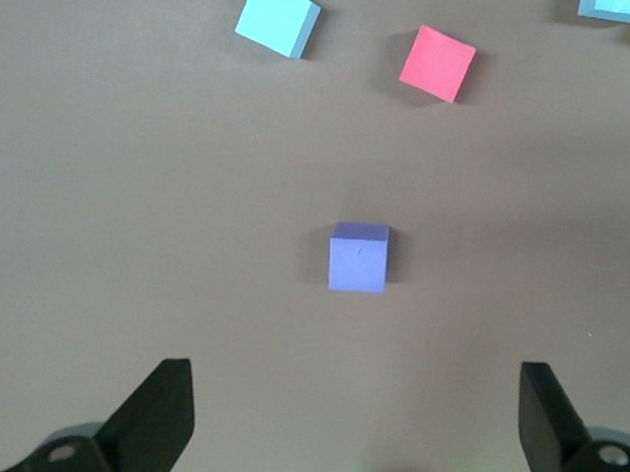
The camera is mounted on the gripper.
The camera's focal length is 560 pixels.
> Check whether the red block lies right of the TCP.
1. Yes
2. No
1.
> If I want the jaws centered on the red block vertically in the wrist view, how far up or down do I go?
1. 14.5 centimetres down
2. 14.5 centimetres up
2.
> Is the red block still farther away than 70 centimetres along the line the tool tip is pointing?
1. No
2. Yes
1.
